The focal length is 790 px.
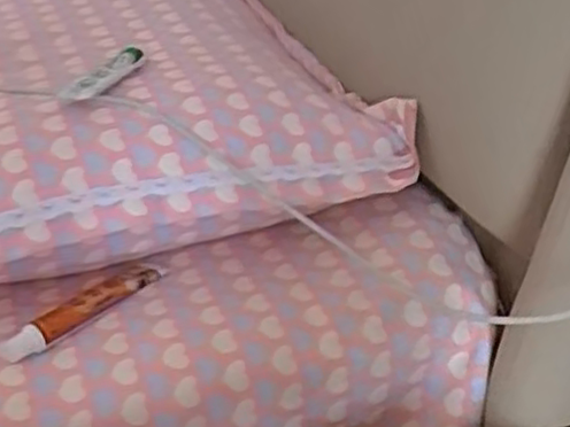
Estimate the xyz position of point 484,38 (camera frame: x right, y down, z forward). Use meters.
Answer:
(0.441, -0.388, 1.752)

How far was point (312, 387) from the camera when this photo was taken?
0.489 metres

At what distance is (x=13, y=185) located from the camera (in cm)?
49.1

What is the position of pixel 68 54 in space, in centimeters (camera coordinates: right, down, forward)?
(-17.4, -12.7, 62.7)

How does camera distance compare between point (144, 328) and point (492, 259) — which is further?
point (492, 259)

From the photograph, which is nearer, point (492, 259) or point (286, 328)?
point (286, 328)

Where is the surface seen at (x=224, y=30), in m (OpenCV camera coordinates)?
(-0.051, -0.155, 0.667)

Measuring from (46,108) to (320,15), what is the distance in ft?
4.271

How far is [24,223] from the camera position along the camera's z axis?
0.486 meters

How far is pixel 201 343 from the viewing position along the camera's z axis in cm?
48.3

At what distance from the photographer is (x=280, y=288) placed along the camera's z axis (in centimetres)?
52.9

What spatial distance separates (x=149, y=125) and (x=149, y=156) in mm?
24

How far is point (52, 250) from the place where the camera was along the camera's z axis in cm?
49.8

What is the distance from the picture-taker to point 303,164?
54.5 cm

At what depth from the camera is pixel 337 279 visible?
0.533 meters

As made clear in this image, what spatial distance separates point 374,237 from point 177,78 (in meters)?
0.180

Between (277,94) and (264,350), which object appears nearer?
(264,350)

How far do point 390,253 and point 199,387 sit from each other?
0.532 ft

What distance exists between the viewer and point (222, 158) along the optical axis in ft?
1.725

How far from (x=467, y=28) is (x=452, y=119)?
1.037 ft

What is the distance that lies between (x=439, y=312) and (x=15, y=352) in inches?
10.44
